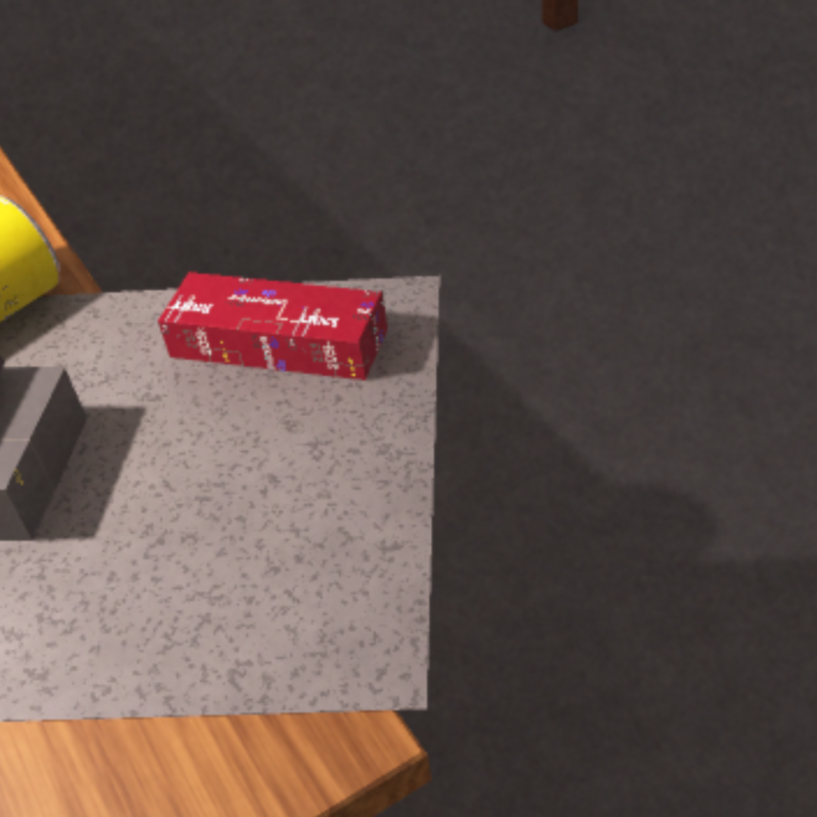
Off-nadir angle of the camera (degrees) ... 46°
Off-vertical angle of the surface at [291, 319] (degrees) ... 90°
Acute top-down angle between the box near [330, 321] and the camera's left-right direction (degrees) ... 16°
